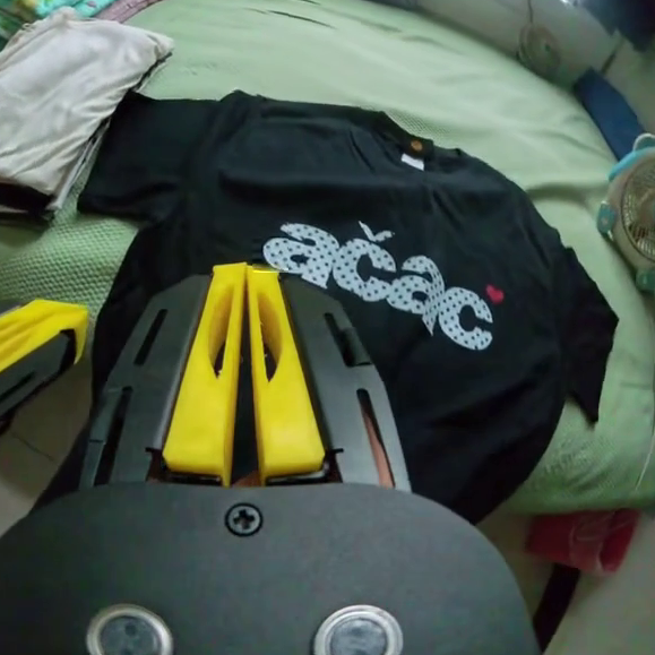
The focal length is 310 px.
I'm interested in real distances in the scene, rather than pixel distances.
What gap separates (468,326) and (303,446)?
1.053ft

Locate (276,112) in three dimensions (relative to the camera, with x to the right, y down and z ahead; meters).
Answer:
(-0.059, -0.295, 0.367)

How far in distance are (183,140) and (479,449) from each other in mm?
484

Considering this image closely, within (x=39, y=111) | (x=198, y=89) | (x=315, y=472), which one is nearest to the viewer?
(x=315, y=472)

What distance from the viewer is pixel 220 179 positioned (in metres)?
0.31

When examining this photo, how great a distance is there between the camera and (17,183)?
0.20 metres

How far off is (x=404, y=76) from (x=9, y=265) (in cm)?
75.9

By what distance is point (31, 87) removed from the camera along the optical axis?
0.19m

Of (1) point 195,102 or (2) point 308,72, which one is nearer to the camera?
(1) point 195,102

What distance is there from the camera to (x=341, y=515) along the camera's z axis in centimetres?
5.3

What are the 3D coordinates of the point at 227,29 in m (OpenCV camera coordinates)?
(-0.177, -0.626, 0.452)

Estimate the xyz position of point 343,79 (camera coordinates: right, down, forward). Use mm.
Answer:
(50, -426, 449)

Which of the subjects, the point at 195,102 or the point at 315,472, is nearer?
the point at 315,472

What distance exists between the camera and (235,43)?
1.408ft

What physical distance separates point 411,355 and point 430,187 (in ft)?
0.71

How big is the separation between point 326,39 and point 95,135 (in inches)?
21.96

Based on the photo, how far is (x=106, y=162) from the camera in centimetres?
27.8

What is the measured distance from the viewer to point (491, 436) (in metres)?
0.32

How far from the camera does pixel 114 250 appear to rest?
0.27 m

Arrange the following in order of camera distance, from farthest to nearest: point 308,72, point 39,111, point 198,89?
point 308,72, point 198,89, point 39,111

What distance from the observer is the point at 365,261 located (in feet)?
1.11

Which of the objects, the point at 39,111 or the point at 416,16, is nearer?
the point at 39,111

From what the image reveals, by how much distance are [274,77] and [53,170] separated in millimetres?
375
